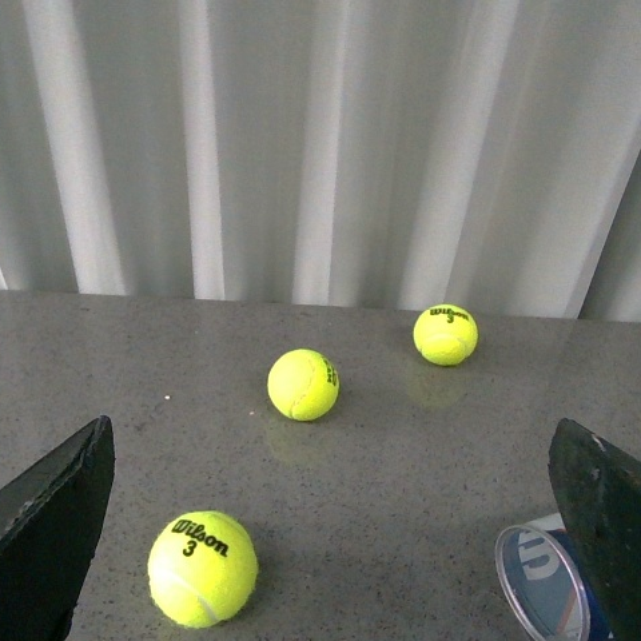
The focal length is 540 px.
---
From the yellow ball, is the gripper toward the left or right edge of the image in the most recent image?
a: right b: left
a: right
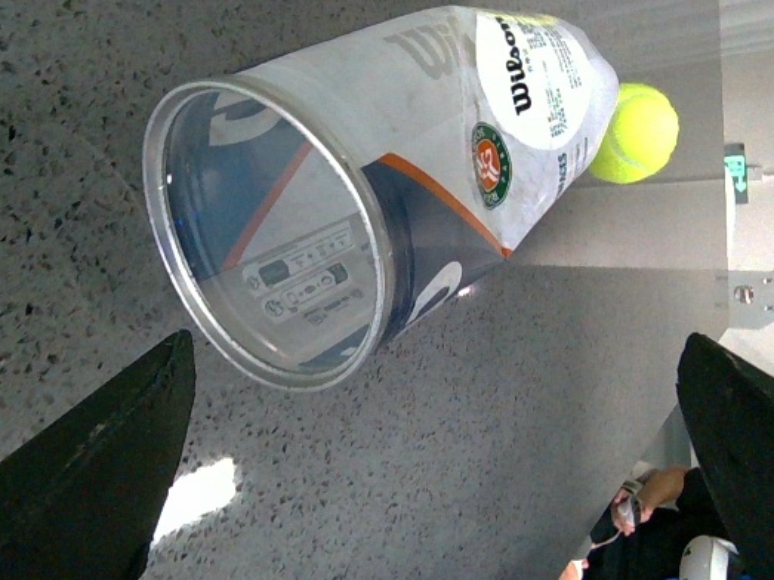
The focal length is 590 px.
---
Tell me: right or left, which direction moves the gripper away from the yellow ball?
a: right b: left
b: left
